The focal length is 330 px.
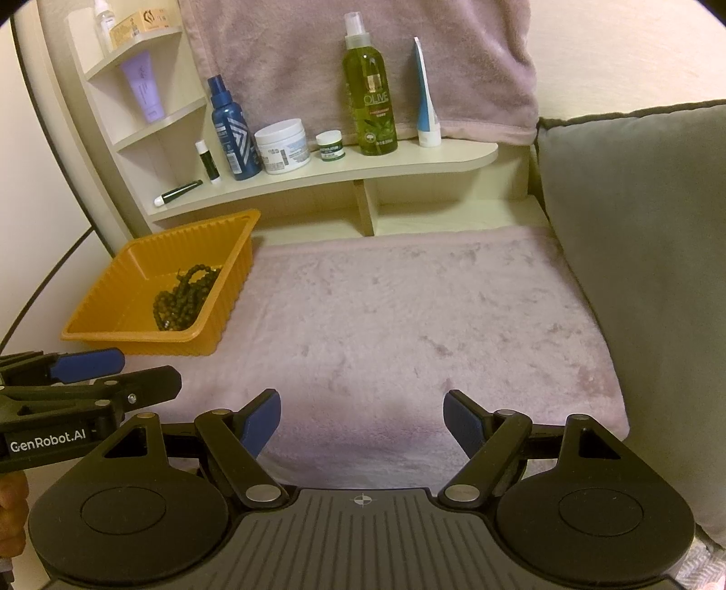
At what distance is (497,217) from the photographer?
0.420m

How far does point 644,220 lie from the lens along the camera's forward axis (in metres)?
0.194

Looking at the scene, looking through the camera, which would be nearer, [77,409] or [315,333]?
[77,409]

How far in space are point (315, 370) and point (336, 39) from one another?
375mm

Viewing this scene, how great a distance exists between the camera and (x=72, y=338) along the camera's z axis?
32.0cm

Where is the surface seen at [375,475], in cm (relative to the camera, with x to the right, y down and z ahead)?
(1.3, 12.7, 24.6)

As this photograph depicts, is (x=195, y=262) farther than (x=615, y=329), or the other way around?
(x=195, y=262)

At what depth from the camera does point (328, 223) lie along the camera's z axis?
47.9 centimetres

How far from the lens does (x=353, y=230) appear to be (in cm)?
45.5

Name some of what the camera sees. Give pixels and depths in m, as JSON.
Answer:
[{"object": "tall green spray bottle", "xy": [370, 98], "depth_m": 0.326}]

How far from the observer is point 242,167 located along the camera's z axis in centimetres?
40.5

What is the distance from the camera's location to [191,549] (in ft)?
0.128

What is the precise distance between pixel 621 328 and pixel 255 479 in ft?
1.006

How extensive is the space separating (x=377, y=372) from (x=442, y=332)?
0.231 feet

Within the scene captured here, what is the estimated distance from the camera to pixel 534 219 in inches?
15.85

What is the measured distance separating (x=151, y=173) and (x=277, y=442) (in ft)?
1.479

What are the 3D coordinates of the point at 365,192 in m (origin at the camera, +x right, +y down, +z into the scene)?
(0.007, -0.144, 0.386)

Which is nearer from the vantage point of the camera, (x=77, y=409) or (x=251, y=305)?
(x=77, y=409)
